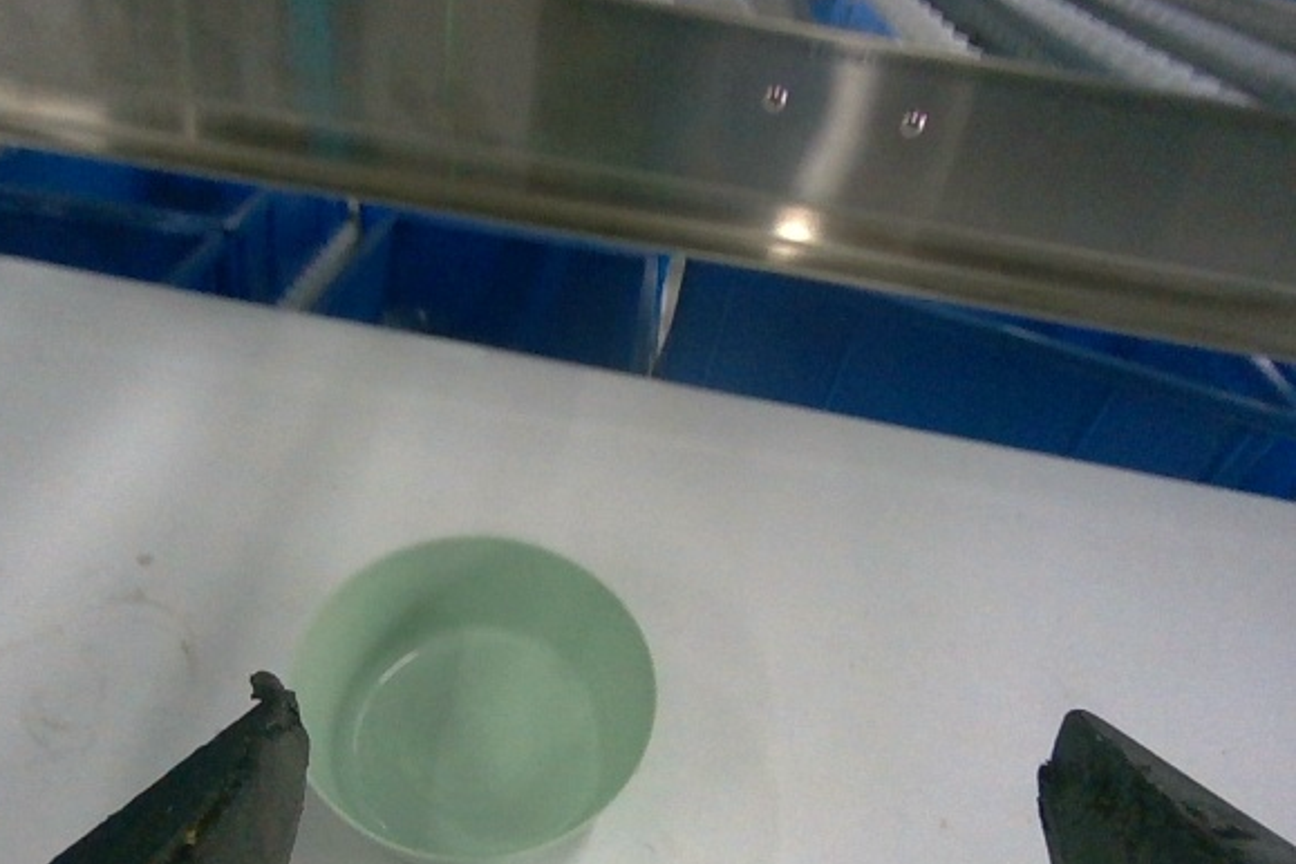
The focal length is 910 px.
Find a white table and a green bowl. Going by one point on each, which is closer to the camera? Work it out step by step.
White table: pixel (66, 417), depth ≈ 41.6 cm
Green bowl: pixel (477, 697), depth ≈ 34.2 cm
Depths: 34.2 < 41.6
Closer: green bowl
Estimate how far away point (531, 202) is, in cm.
40.6
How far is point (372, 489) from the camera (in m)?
0.409
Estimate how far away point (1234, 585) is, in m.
0.445
